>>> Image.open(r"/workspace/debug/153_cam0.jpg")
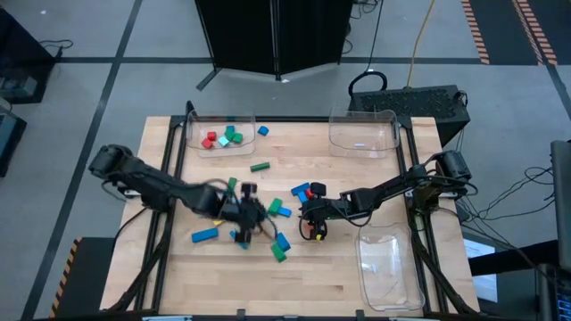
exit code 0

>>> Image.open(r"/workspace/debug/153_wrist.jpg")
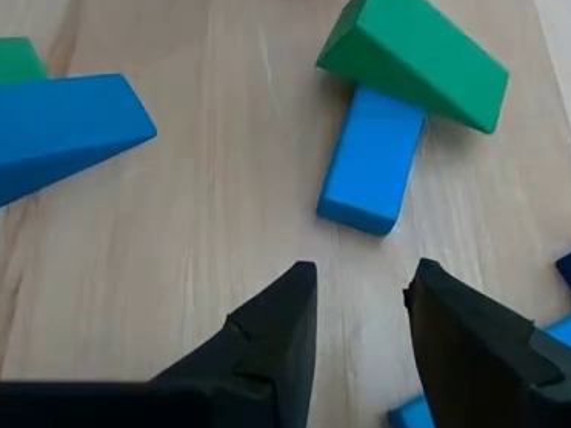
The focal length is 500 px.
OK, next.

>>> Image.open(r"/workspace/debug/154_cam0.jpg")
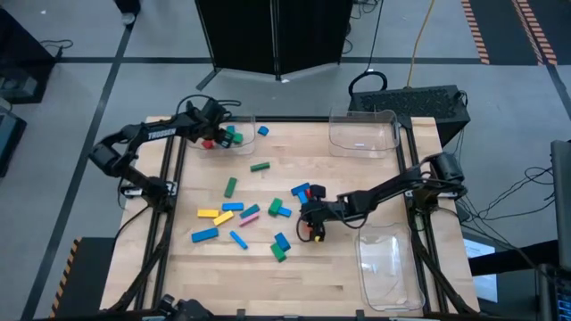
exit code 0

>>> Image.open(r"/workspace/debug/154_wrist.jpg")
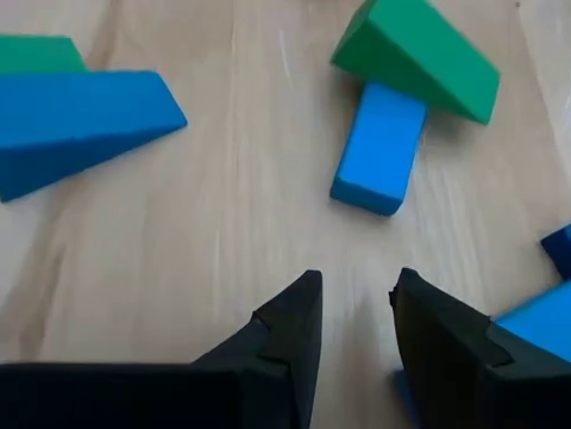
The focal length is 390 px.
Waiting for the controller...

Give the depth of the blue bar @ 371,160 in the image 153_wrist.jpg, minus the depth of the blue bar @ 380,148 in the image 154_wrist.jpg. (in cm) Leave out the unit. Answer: 2.3
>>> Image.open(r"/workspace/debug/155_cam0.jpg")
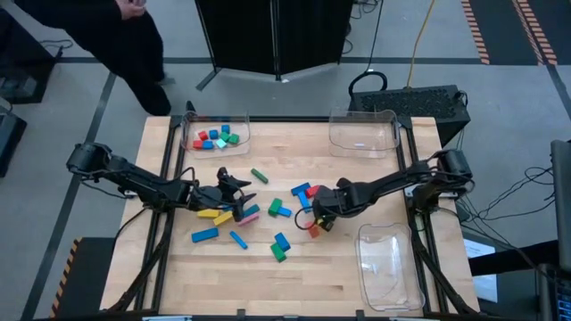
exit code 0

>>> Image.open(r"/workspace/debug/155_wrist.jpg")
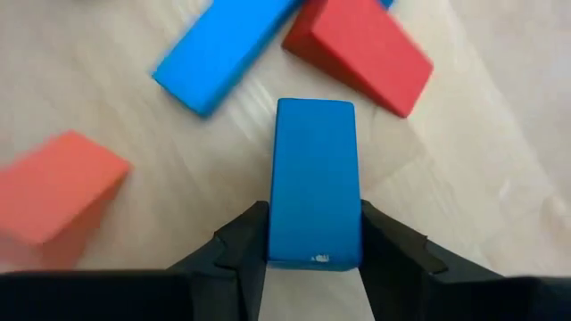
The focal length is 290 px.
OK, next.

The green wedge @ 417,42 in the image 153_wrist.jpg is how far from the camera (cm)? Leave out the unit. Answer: 15.5
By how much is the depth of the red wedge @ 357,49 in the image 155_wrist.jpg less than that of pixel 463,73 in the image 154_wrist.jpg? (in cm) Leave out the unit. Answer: 2.7
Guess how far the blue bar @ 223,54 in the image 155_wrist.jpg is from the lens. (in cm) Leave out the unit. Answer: 10.9
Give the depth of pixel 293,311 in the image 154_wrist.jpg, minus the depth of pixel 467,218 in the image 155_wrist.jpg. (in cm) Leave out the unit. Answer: -5.8
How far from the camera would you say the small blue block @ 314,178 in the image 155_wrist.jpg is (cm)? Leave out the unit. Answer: 9.5
